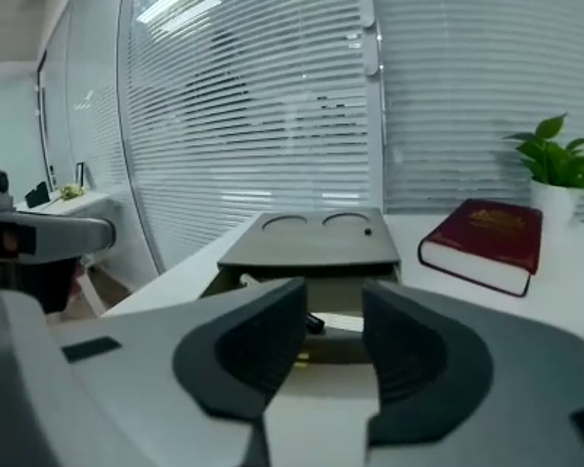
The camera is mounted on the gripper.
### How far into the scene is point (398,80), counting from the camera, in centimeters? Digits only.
34.5

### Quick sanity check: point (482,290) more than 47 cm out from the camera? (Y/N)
N

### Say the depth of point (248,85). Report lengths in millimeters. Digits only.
497

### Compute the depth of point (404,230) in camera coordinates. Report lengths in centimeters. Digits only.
39.9

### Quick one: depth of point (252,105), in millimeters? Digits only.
517

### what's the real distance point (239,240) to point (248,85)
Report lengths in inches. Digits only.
16.3

